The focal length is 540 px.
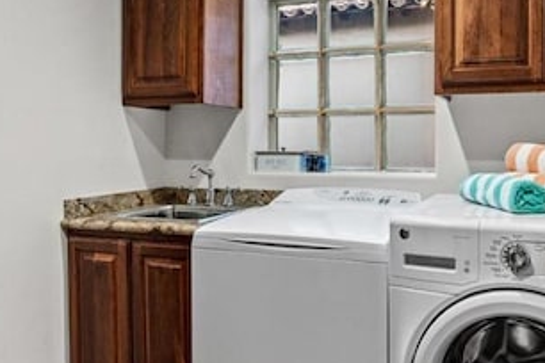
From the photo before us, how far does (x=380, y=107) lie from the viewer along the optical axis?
2655mm

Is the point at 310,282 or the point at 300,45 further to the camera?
the point at 300,45

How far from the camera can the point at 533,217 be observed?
4.85 feet

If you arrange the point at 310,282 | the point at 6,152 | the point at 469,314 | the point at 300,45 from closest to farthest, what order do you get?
the point at 469,314 → the point at 310,282 → the point at 6,152 → the point at 300,45

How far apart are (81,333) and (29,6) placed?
1.37m

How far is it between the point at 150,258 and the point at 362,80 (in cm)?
134

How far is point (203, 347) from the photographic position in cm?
190

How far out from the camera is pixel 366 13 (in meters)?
2.68

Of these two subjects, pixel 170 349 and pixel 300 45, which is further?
pixel 300 45

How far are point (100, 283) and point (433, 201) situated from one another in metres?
1.41

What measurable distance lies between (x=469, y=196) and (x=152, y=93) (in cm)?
155

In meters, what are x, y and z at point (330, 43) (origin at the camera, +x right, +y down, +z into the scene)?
(0.31, -0.73, 2.79)

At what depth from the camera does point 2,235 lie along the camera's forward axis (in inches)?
86.9

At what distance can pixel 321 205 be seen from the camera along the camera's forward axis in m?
2.41

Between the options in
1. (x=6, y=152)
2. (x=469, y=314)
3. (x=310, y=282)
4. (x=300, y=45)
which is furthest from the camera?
(x=300, y=45)

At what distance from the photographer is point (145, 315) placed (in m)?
2.29

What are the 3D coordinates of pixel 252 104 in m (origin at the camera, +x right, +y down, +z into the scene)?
(-0.09, -0.41, 2.80)

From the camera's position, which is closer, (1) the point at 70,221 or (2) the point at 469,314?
(2) the point at 469,314

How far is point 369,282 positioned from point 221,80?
1.40m

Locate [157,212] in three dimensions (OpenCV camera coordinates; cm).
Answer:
(-55, 14, 278)

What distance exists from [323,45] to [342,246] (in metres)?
1.46

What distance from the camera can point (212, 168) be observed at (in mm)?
2888

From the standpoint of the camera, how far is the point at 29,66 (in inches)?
89.5
